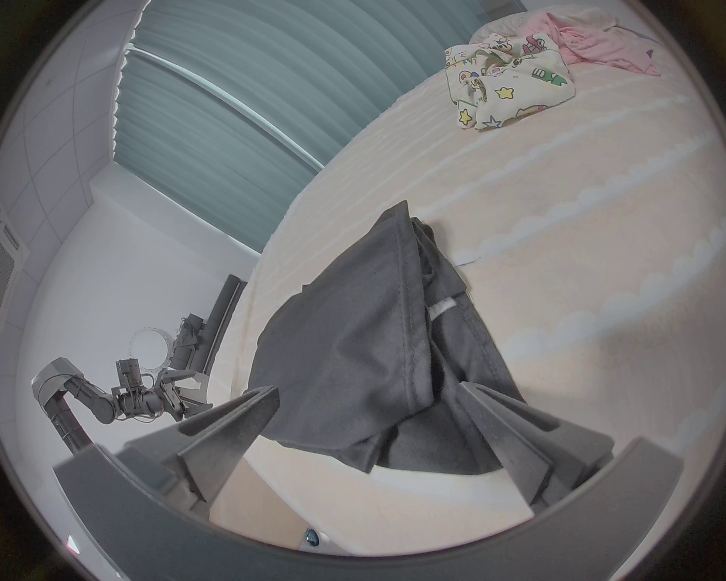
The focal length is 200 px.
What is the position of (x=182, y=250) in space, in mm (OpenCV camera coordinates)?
(-2100, -473, 1763)

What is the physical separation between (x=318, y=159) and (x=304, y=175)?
22.2cm

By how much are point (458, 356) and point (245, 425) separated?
0.115m

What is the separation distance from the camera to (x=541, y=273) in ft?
0.309

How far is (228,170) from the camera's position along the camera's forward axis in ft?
4.885

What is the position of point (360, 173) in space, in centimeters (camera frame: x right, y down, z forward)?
(-0.3, -29.8, 45.2)

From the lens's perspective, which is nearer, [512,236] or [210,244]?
[512,236]

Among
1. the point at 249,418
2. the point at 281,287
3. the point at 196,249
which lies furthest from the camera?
the point at 196,249

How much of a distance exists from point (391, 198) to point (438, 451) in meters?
0.292

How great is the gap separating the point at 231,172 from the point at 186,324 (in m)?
1.609

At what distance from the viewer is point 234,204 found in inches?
71.85

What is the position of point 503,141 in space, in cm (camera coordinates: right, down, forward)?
(15.7, -16.6, 15.4)

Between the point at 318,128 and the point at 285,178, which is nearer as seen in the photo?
the point at 318,128

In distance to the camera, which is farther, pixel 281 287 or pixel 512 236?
pixel 281 287

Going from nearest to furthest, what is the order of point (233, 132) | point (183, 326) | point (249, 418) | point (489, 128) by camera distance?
point (249, 418), point (489, 128), point (233, 132), point (183, 326)

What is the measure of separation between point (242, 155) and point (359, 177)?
1709 millimetres

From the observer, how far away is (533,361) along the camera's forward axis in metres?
0.079

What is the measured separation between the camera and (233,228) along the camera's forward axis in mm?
2112

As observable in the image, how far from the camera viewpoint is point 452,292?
0.428 feet

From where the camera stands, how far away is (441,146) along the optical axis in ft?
0.788

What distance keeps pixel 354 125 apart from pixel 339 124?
0.116 m

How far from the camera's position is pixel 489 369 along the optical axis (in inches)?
3.63

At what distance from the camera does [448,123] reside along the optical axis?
25.9 centimetres
